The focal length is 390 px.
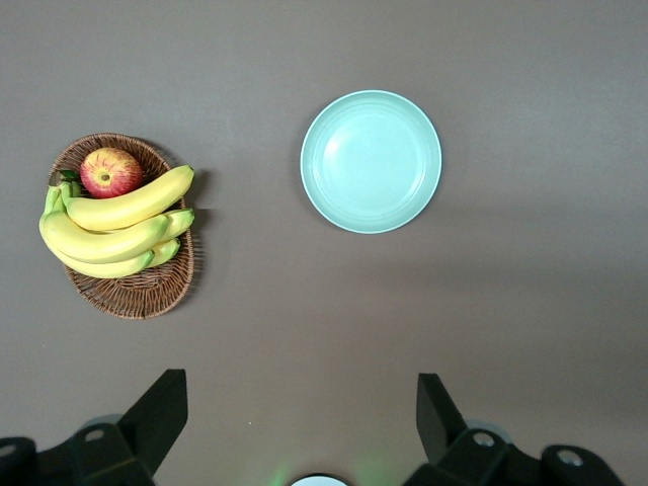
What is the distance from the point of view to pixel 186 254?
0.584 metres

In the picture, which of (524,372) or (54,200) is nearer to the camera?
(54,200)

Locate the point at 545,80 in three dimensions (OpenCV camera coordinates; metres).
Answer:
(0.305, -0.233, 0.544)

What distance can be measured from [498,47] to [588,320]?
442 mm

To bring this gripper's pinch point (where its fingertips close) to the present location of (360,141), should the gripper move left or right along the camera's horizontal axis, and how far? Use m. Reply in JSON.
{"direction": "right", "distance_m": 0.059}

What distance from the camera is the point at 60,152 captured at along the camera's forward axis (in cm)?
58.3

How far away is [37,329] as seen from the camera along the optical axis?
0.652m

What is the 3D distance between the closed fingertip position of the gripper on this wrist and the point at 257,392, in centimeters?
54.8

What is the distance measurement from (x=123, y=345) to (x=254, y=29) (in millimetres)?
538

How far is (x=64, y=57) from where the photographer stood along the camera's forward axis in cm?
55.1

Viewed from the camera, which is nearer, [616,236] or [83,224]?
[83,224]

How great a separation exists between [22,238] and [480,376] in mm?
773

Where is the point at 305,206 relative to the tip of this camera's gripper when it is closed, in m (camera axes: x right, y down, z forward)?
(-0.023, -0.124, 0.428)

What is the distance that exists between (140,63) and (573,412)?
0.879 metres

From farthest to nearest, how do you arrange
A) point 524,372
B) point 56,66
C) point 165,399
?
point 524,372
point 56,66
point 165,399

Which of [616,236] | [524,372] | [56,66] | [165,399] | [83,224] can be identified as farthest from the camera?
[524,372]

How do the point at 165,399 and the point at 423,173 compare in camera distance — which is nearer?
the point at 165,399

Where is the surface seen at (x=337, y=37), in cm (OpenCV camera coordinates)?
(1.4, -28.8, 53.7)

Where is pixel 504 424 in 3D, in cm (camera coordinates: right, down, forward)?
(30.5, 30.5, 66.9)

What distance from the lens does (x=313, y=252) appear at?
60.9cm

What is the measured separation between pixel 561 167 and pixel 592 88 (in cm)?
11.2

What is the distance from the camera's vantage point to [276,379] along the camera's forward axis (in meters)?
0.662

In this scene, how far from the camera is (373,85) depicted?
55.1 centimetres

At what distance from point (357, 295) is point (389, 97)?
0.296 m

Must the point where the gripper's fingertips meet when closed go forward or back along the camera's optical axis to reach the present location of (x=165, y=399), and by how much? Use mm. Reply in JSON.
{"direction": "back", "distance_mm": 34}

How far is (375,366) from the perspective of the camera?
2.134ft

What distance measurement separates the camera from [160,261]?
0.565 meters
